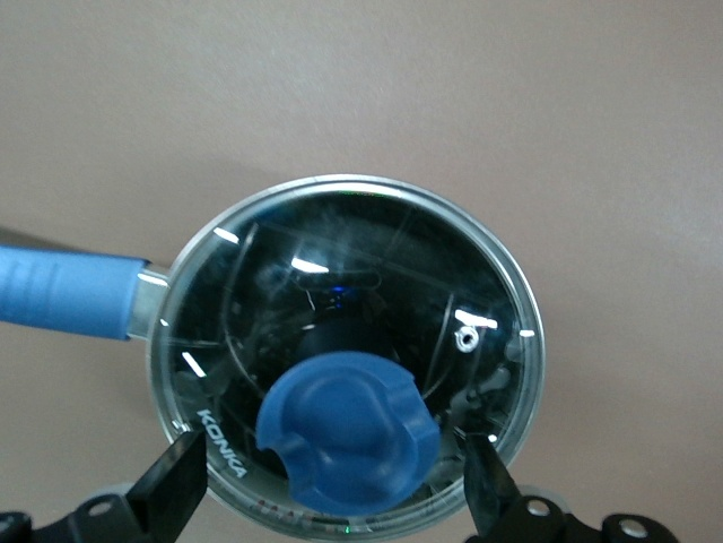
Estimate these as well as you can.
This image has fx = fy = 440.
Am I right that the blue knob is wider than 11 centimeters?
Answer:
No
